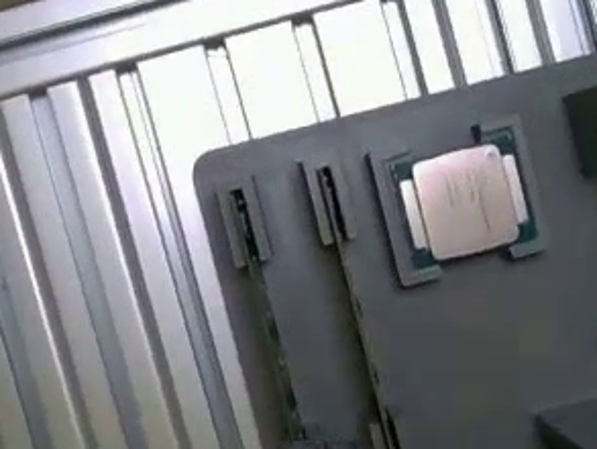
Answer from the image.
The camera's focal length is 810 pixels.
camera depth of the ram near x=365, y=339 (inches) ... 13.3
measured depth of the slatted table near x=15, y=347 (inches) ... 13.6
